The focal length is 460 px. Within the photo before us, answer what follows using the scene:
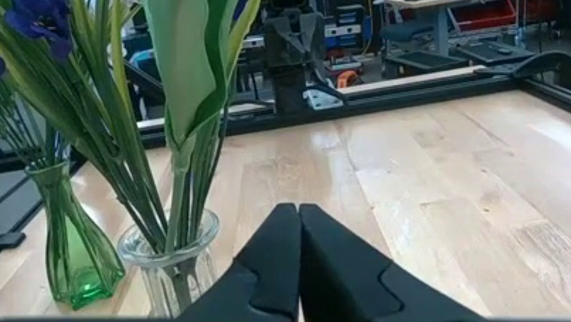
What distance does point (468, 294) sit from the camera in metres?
0.35

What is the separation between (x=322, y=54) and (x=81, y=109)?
0.44 m

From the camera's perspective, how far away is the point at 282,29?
1.831 feet

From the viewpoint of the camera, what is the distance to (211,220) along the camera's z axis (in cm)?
23.3

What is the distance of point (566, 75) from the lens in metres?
0.74

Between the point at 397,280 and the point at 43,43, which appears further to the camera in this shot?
the point at 43,43

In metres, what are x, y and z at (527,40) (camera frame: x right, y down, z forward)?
(1.721, -0.862, 3.313)

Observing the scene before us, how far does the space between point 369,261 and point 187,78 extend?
0.10 meters

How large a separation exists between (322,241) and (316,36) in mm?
508

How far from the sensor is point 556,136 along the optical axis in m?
0.57

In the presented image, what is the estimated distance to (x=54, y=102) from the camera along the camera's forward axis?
0.18m

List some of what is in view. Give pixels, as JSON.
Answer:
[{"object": "clear vase", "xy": [172, 265]}]

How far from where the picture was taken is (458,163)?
0.55 meters

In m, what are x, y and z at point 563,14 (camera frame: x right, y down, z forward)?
(1.962, -1.038, 3.297)

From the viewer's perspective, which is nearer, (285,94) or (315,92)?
(285,94)

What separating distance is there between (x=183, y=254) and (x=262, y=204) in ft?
1.04

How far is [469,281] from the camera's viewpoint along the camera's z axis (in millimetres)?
358

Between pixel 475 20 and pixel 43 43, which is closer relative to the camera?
pixel 43 43
